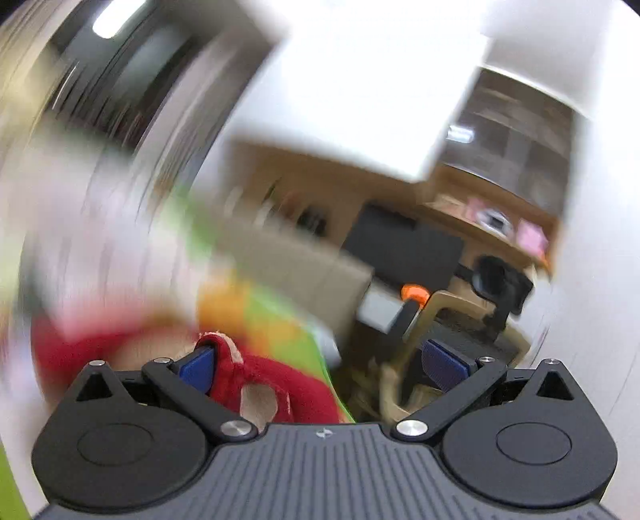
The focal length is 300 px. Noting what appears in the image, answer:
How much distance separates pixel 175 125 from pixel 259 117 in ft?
3.42

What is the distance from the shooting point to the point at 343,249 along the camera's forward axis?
1815 mm

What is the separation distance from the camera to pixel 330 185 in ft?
6.82

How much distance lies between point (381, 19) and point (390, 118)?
102.8 cm

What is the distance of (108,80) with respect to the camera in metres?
1.57

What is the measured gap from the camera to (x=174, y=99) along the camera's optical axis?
211.6 cm

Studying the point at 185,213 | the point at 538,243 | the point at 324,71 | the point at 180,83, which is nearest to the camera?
the point at 185,213

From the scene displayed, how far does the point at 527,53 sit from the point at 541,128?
555mm

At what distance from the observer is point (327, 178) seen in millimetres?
2098

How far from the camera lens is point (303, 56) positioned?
1790 millimetres

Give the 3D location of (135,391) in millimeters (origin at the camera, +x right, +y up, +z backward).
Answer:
(-58, -37, -72)

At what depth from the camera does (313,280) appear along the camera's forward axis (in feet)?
4.72

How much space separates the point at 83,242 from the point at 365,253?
1.52 meters

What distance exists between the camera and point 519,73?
146.1 cm

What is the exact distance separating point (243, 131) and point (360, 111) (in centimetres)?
94.8

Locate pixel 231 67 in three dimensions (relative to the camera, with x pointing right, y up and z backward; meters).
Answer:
(-0.929, 1.996, -2.326)

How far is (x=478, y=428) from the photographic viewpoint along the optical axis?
0.05m

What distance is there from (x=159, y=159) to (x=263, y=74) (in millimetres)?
1205

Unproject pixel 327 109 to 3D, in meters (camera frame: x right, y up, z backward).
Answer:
(0.009, 0.994, -1.656)

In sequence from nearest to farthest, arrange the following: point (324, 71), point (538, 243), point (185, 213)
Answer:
point (185, 213) → point (538, 243) → point (324, 71)

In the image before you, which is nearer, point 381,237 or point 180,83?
point 381,237

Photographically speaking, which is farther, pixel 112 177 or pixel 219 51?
pixel 219 51

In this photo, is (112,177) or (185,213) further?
(185,213)
